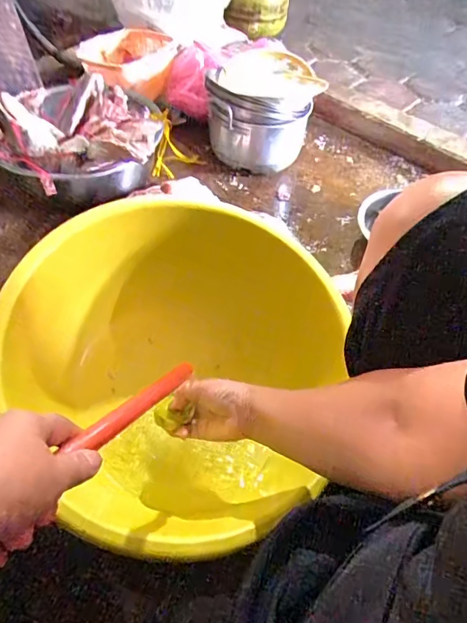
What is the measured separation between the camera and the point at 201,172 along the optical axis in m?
1.124

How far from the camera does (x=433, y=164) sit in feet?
3.786

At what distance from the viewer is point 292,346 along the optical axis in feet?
2.298

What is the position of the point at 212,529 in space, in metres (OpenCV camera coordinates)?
(-0.023, 0.235, 0.492)

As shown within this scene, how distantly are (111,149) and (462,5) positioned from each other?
1932 mm

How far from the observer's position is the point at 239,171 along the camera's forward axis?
1103 mm

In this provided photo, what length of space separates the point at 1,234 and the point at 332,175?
0.774 metres

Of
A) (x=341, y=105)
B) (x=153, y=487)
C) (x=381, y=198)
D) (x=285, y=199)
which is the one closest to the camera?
(x=153, y=487)

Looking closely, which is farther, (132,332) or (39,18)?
(39,18)

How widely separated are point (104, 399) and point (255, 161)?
67.6cm

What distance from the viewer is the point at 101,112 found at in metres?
0.937

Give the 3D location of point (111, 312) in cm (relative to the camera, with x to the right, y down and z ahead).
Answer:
(-17.5, 0.1, 65.5)

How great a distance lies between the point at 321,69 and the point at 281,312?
1.213 meters

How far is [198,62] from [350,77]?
1.976ft

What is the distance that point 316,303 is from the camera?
2.180ft

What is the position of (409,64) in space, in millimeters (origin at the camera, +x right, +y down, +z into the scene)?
(592, -831, 1541)

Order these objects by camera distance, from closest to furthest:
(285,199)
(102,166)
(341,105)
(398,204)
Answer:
1. (398,204)
2. (102,166)
3. (285,199)
4. (341,105)

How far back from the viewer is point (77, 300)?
61.3 centimetres

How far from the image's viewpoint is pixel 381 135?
3.954 ft

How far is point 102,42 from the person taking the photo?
1.195 m

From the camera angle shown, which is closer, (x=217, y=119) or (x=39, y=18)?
(x=217, y=119)

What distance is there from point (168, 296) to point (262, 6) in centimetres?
128.6

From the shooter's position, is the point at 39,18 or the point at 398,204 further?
the point at 39,18
